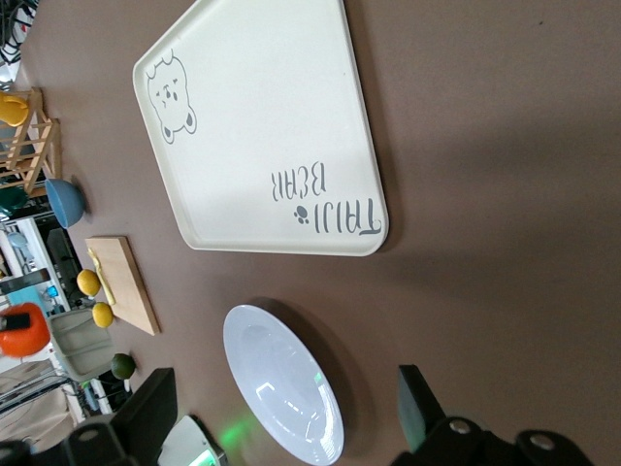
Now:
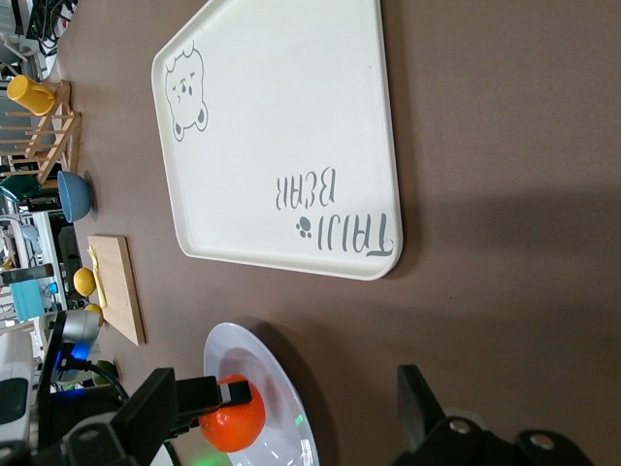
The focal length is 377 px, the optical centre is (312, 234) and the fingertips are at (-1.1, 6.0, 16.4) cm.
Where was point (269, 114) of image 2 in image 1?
[256, 116]
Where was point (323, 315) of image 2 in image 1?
[328, 287]
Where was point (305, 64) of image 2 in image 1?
[284, 71]
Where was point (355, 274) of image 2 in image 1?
[352, 251]
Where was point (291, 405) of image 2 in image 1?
[309, 366]
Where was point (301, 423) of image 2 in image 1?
[319, 380]
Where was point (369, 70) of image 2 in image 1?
[343, 76]
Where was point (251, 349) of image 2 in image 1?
[267, 324]
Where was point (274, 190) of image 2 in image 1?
[269, 184]
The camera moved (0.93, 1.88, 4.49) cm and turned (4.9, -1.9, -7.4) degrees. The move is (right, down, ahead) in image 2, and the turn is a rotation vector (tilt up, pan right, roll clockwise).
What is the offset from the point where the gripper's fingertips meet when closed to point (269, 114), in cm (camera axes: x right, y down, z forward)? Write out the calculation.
Same point in image 1: (256, 116)
Lens distortion: small
Without the rotation = (256, 116) rotated by (-4.9, 1.9, 7.4) degrees = (283, 146)
Shift in y = 146 - 114 = 32 px
Pixels from centre = 146 - 234 = -88 px
Depth = (focal length * move down - pixels from centre * move ahead) / shift = (377 * 1.88 - (-88) * 4.49) / 32 = (708.76 - (-395.12)) / 32 = 1103.88 / 32 = 34.5 cm
Right of the camera = (x - centre x) * depth / focal length = (269 - 312) * 34.5 / 377 = -3.9 cm
Down from the camera = (y - centre y) * depth / focal length = (114 - 234) * 34.5 / 377 = -11.0 cm
From the fingertips = (right, down, depth) - fingertips = (-3.9, -11.0, 34.5) - (-1.1, 6.0, 16.4) = (-2.8, -17.0, 18.1) cm
Would closing now pinch that exact spot? no
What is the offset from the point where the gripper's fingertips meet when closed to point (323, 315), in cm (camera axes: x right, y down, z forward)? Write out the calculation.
Same point in image 1: (328, 287)
Lens distortion: small
Without the rotation = (328, 287) rotated by (-4.9, 1.9, 7.4) degrees = (332, 323)
Shift in x = 332 - 323 = 9 px, too small to triangulate
Estimated depth ≈ 34.0 cm
Right of the camera = (x - centre x) * depth / focal length = (323 - 312) * 34.0 / 377 = 1.0 cm
Down from the camera = (y - centre y) * depth / focal length = (315 - 234) * 34.0 / 377 = 7.3 cm
From the fingertips = (right, down, depth) - fingertips = (1.0, 7.3, 34.0) - (-1.1, 6.0, 16.4) = (2.1, 1.3, 17.6) cm
Would closing now pinch that exact spot? no
